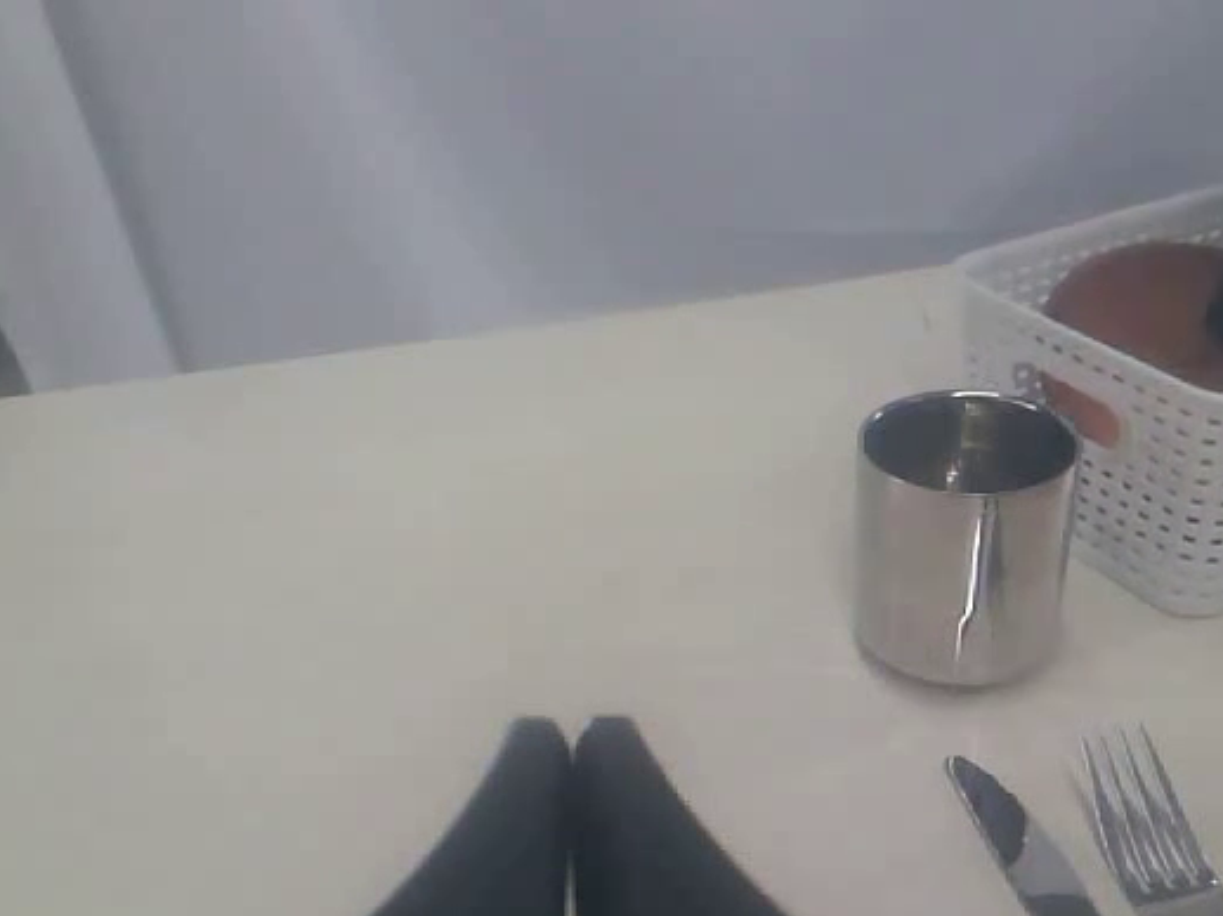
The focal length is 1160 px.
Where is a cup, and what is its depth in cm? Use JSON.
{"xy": [964, 473], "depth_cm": 38.2}
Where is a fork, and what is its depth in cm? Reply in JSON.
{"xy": [1141, 827], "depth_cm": 32.0}
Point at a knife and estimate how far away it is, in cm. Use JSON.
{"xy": [1037, 867], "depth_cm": 31.2}
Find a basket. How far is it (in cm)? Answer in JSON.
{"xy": [1210, 489], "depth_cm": 36.4}
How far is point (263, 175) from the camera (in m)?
0.844
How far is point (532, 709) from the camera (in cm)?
38.9
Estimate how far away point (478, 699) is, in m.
0.395
